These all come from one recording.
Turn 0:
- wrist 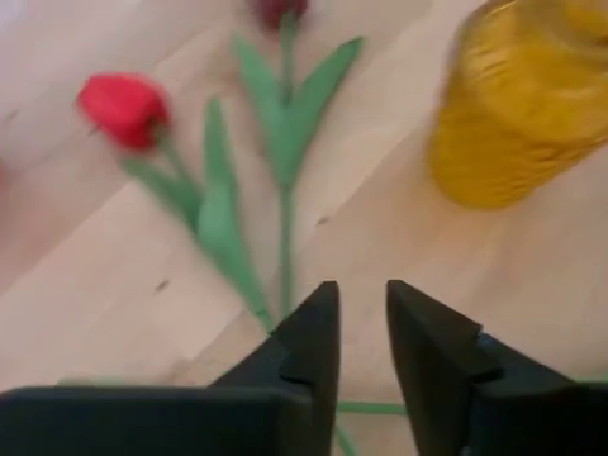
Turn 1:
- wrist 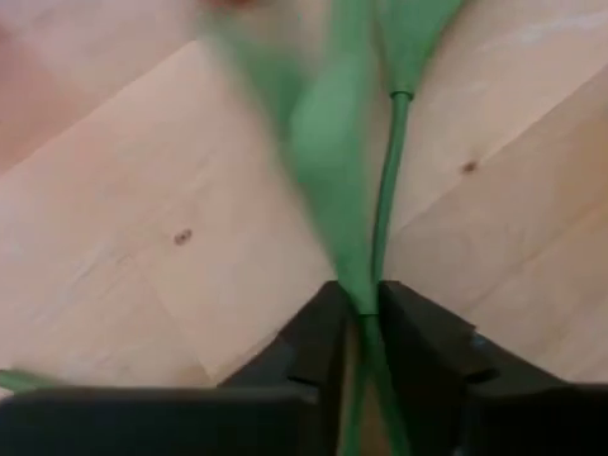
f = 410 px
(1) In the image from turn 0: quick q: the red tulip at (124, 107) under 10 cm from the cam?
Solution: nope
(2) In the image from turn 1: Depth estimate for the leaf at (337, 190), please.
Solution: about 11.8 cm
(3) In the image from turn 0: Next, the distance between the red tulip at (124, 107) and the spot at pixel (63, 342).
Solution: about 12.1 cm
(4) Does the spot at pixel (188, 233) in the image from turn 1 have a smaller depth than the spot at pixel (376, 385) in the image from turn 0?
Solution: yep
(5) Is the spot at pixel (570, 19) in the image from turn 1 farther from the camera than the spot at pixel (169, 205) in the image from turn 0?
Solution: nope
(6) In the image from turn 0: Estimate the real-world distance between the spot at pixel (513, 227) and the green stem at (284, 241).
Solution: about 12.1 cm
